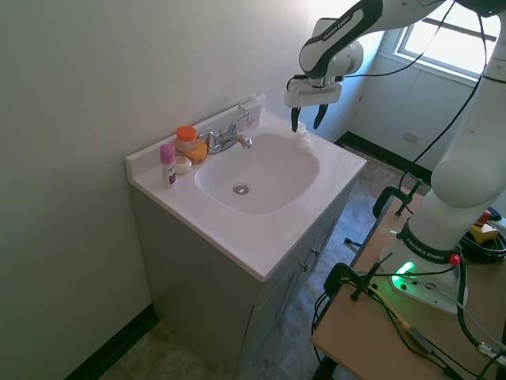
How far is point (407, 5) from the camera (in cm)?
61.9
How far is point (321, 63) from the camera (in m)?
0.78
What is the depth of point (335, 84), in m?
0.99
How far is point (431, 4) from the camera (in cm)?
60.5
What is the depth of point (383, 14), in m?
0.65
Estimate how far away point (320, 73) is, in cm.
80.3
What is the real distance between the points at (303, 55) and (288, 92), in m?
0.17
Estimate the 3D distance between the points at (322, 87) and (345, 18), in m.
0.28
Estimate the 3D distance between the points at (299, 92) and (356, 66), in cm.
18.6
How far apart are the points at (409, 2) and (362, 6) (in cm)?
9.0
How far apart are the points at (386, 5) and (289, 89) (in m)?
0.36
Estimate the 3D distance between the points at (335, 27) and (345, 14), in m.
0.03
